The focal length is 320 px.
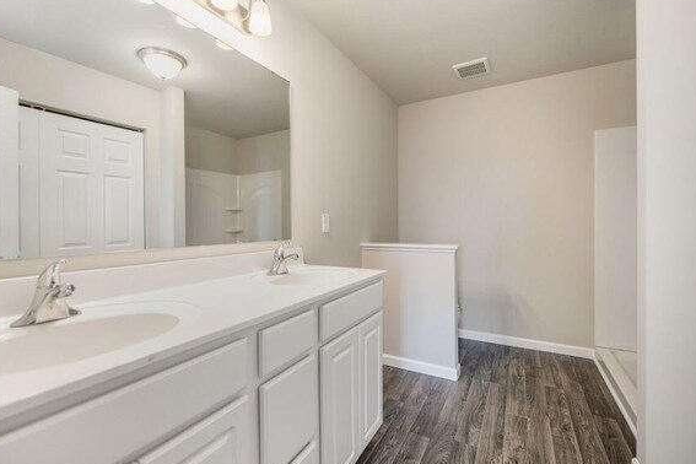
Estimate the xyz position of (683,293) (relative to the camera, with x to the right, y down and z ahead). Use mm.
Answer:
(1287, 236, 1257)

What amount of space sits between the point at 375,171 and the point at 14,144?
234cm

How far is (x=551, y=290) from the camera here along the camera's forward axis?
2798mm

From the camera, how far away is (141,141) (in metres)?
1.15

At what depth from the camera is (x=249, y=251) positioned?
62.7 inches

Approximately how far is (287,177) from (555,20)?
77.1 inches

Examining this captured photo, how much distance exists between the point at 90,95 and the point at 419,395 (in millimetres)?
2292

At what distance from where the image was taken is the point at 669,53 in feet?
4.08

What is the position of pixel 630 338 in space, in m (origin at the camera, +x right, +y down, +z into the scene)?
(2.20, 0.82, 2.54)

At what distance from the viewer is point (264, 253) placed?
1645 mm

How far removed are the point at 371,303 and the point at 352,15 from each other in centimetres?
173

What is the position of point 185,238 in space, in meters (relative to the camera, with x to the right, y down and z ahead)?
(-0.68, 0.03, 1.30)

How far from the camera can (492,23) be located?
202 centimetres

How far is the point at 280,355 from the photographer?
957 mm

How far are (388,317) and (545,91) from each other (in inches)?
93.2

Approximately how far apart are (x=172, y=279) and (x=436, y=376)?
197cm

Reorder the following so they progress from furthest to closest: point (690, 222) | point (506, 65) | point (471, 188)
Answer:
1. point (471, 188)
2. point (506, 65)
3. point (690, 222)

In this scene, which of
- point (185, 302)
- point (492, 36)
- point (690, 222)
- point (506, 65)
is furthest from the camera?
point (506, 65)

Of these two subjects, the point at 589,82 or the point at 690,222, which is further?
the point at 589,82

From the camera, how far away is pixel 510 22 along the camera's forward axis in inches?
79.2

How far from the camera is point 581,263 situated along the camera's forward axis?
2694 mm

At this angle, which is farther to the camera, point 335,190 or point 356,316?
point 335,190

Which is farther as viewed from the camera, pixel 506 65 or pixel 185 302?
pixel 506 65
